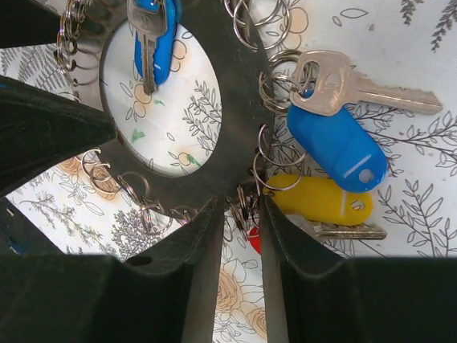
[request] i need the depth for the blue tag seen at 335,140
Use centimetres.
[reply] 11.9
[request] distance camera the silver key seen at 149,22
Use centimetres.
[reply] 14.9
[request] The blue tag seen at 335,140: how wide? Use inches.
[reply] 0.8
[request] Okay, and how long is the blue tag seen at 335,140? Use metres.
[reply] 0.038
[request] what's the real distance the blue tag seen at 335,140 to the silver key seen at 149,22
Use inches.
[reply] 4.0
